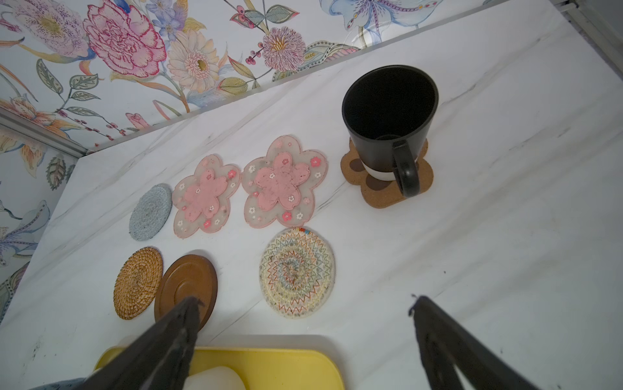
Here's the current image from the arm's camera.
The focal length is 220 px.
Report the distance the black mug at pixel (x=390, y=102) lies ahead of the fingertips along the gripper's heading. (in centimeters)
20.6
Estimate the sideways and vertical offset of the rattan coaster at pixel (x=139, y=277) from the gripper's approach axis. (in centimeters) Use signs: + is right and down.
(-28.0, 21.8)
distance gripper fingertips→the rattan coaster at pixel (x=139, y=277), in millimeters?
413
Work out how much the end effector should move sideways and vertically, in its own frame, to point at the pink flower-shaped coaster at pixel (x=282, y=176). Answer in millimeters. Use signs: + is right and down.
(-30, 62)
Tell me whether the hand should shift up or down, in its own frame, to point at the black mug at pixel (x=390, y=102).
up
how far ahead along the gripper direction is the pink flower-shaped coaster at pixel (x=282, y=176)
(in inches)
10.3
